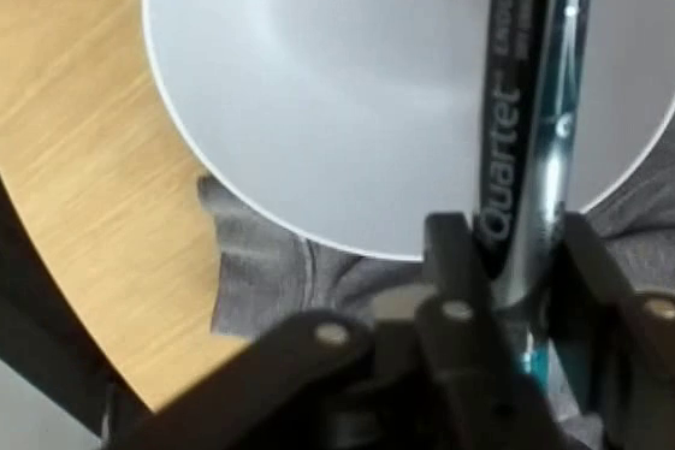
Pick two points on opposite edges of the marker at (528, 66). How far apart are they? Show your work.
Physical size ≈ 1.5 cm
Edges: (486, 62), (580, 73)
Size in the image = √((580 - 486)² + (73 - 62)²) = 95 px
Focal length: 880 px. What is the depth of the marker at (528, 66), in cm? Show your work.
Depth = focal length × physical size / size in the image = 880 × 1.5 / 95 = 13.9 cm
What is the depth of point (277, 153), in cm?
32.3
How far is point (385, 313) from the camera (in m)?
0.140
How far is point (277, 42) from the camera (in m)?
0.327
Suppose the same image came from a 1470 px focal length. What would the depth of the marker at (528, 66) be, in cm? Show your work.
Depth = focal length × physical size / size in the image = 1470 × 1.5 / 95 = 23.2 cm
